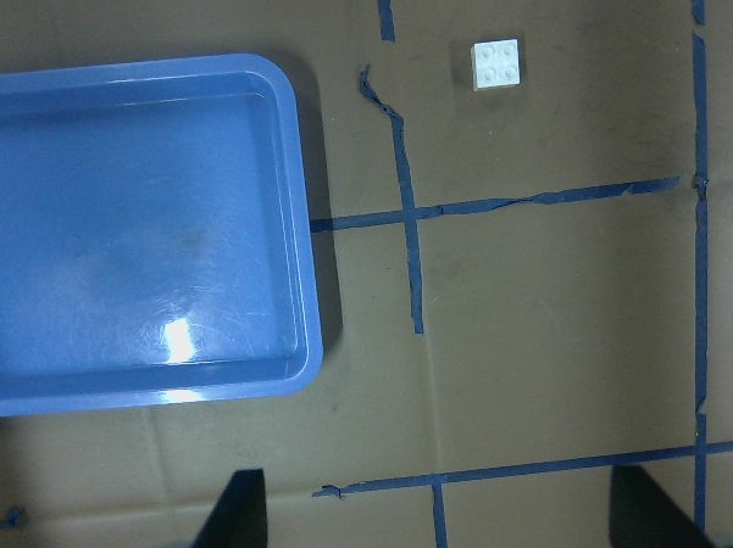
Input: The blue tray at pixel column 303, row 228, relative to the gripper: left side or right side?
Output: left
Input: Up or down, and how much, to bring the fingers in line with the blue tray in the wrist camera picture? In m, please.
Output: up: 0.063 meters
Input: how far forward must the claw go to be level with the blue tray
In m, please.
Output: approximately 0.281 meters
